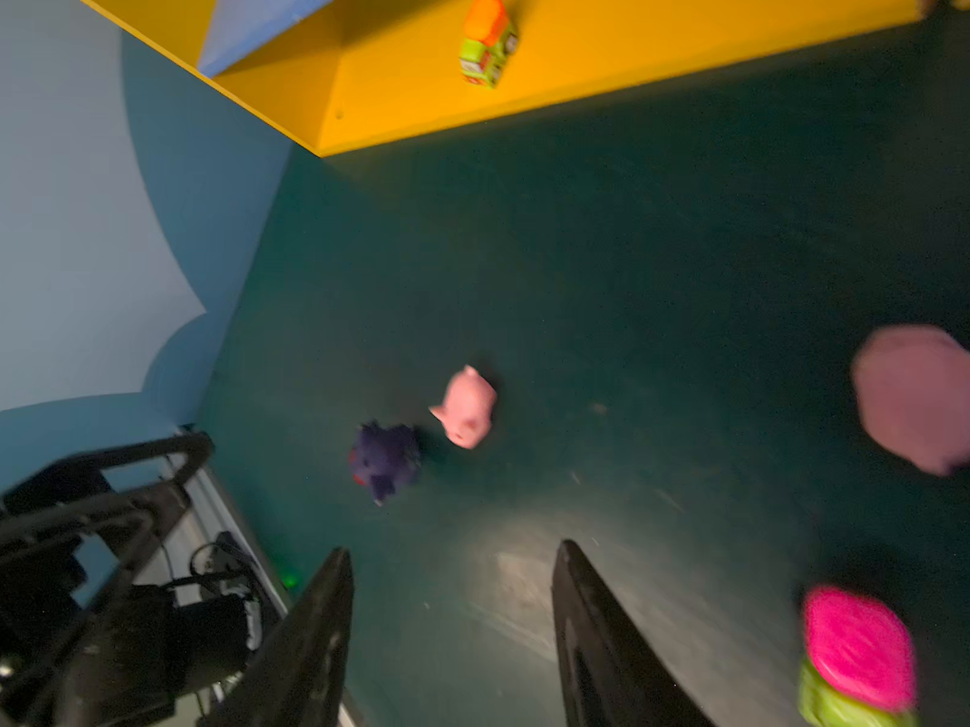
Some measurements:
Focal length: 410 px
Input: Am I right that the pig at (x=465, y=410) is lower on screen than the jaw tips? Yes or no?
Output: no
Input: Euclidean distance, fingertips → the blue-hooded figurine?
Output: approx. 7.0 inches
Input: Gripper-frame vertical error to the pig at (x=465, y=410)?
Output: down 2.8 inches
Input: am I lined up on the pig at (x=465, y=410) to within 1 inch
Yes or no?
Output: no
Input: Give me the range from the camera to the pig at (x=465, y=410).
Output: approx. 10.3 inches
